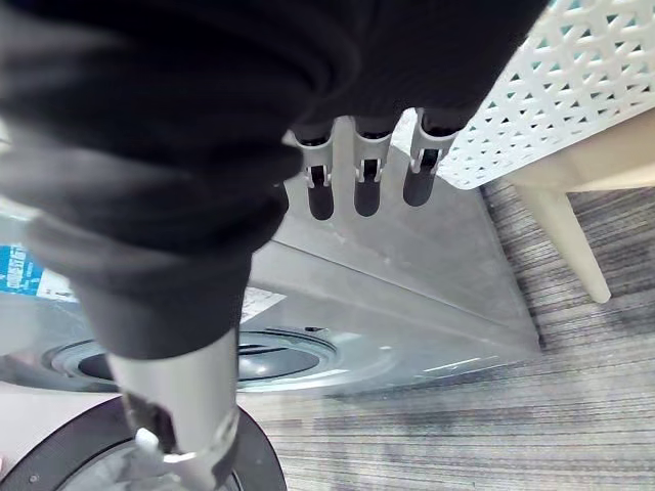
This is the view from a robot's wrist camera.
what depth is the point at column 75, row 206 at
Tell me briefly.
Roughly 49 millimetres from the viewpoint.

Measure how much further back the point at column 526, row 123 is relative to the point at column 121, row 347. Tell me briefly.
About 130 millimetres further away.

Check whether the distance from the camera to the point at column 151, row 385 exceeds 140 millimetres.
No

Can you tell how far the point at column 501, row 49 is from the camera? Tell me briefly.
Approximately 61 millimetres.

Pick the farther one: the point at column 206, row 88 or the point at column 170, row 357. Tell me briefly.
I'd go with the point at column 170, row 357.

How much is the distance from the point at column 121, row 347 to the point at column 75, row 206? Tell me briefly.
Approximately 30 millimetres.

